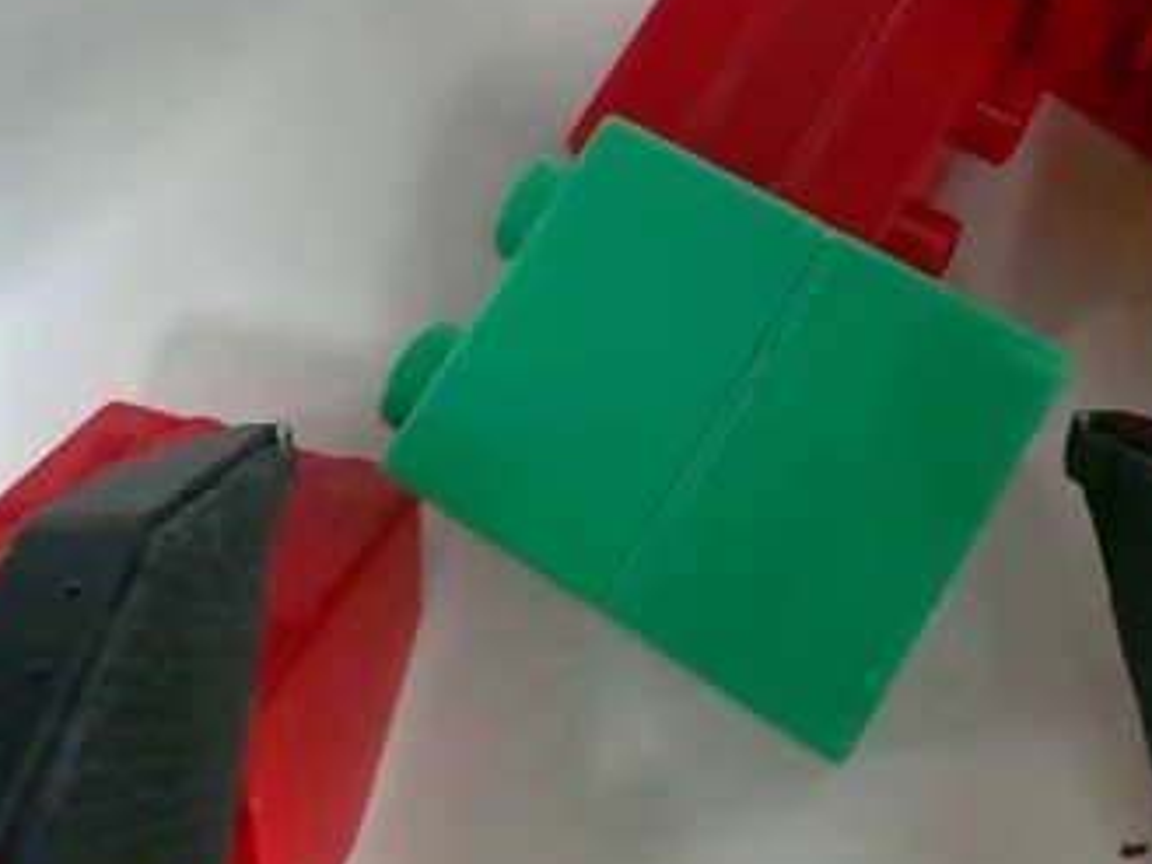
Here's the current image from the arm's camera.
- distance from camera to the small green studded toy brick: 9.7 centimeters
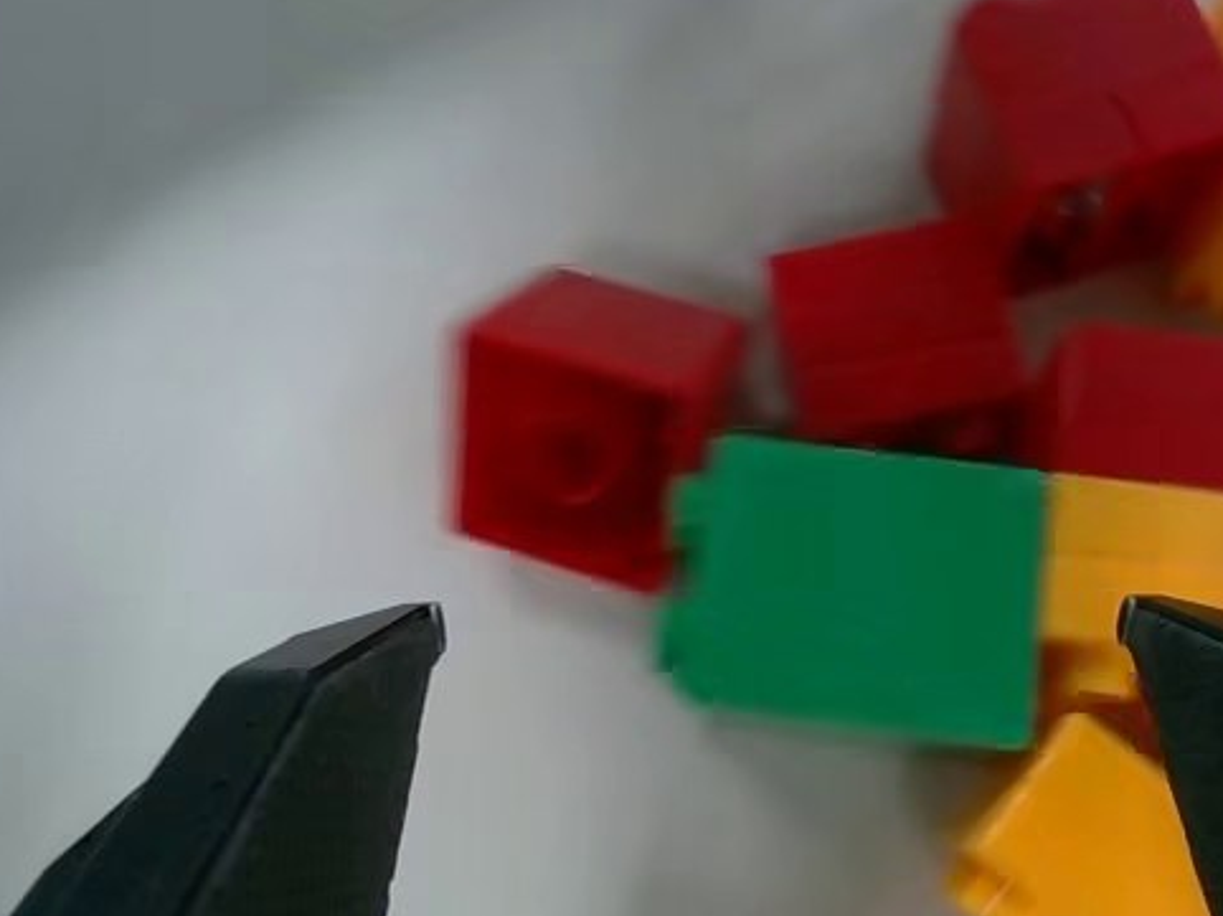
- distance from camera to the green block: 11.2 centimeters
